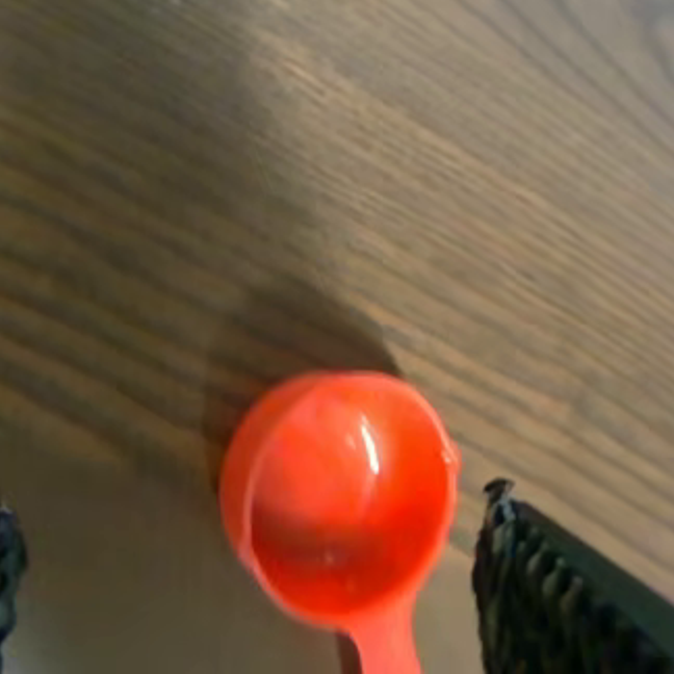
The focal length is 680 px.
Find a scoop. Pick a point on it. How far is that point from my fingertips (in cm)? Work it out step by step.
Where the fingertips would meet: pixel (248, 539), depth ≈ 9.5 cm
Scoop: pixel (340, 467), depth ≈ 20.1 cm
Ahead = object depth − fingertip depth = 20.1 − 9.5 = 10.6 cm
Right of the fingertips ≈ 2.6 cm
Down from the fingertips ≈ 1.6 cm
Total distance = √(ahead² + right² + down²) = √(10.6² + 2.6² + 1.6²) = 11.0 cm
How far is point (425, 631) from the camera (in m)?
0.21
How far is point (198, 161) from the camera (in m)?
0.20
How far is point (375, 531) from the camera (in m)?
0.20
